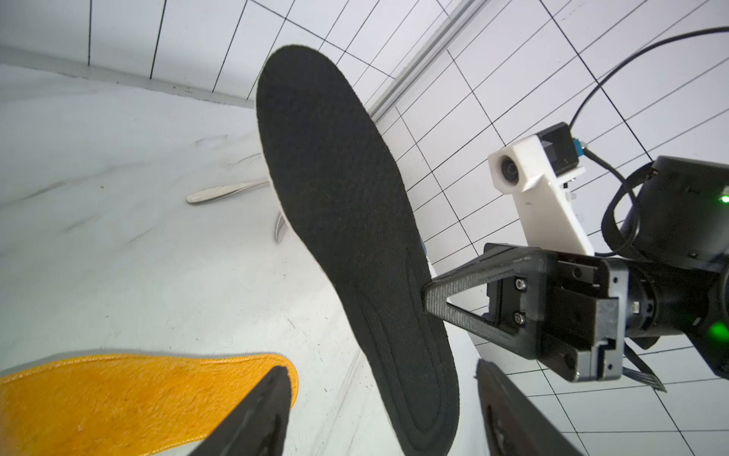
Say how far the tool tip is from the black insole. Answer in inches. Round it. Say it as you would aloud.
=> Two inches.
